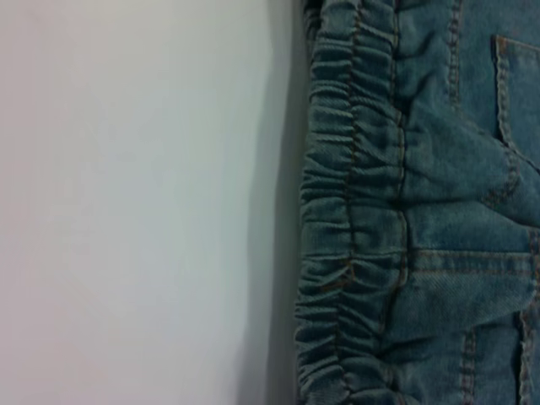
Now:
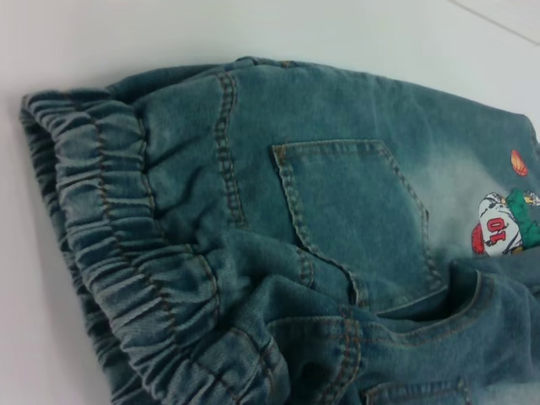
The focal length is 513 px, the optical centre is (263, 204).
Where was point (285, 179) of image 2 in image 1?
[500, 71]
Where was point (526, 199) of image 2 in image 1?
out of view
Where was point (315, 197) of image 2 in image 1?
[522, 100]
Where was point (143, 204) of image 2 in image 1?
[388, 40]
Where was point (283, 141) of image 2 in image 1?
[506, 35]
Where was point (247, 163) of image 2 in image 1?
[471, 43]
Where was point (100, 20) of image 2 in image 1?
out of view
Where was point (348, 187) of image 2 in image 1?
out of view
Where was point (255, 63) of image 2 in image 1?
out of view
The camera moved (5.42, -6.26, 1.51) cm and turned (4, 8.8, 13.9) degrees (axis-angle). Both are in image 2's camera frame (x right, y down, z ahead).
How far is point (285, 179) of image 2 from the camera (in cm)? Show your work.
Match in image 1: (500, 71)
Lens distortion: small
With the camera's turn undone = (500, 71) rotated by (-4, -8.8, -13.9) degrees = (376, 74)
Shift in y = 74 - 179 = -105 px
Pixels from centre = 74 - 204 = -130 px
Depth = (focal length * move down - pixels from centre * move ahead) / shift = (513 * (-6.26) - (-130) * 1.51) / (-105) = (-3211.38 - (-196.3)) / (-105) = -3015.08 / (-105) = 28.7 cm
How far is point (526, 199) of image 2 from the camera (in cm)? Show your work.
Match in image 1: out of view, so can't triangulate
Depth by eye ≈ 48.6 cm
